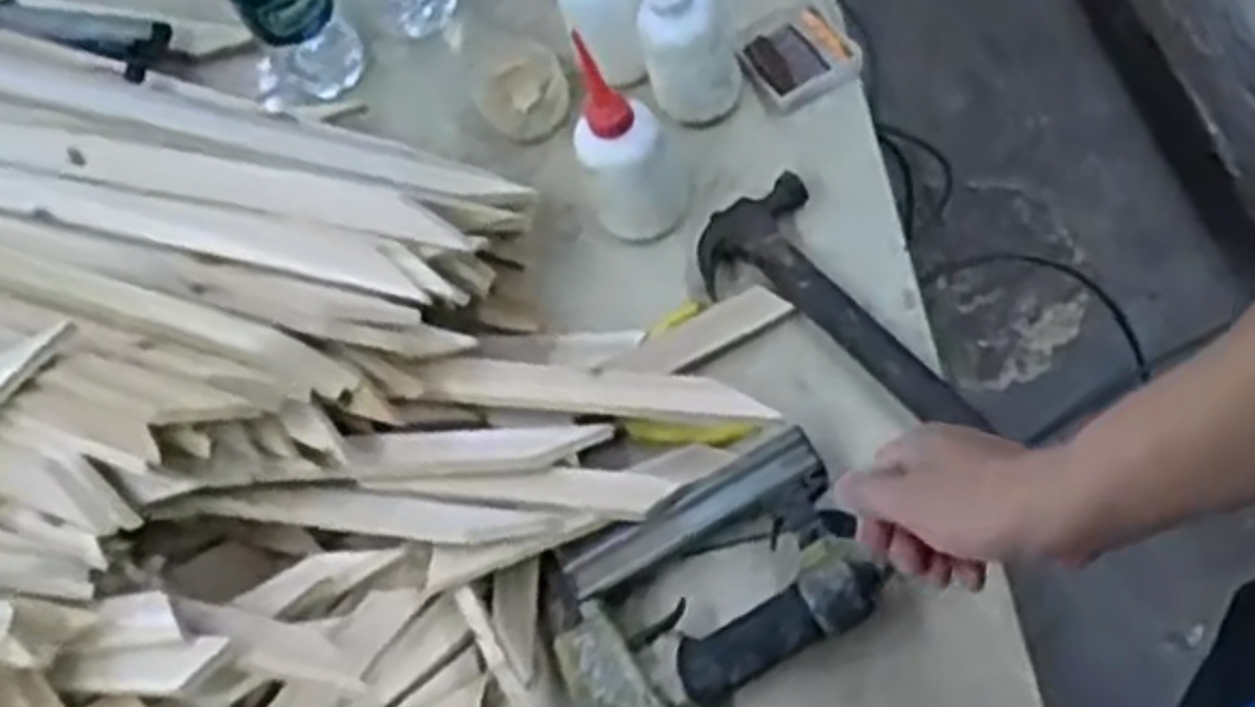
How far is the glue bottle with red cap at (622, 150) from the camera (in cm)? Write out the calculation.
Edges: (576, 32), (647, 243)
True size ≈ 14.1 cm
Apparent size = sqrt((647 - 576)^2 + (243 - 32)^2) = 223 px
Focal length ≈ 1280 px
Distance = focal length * true size / apparent size = 1280 * 14.1 / 223 = 80.9 cm
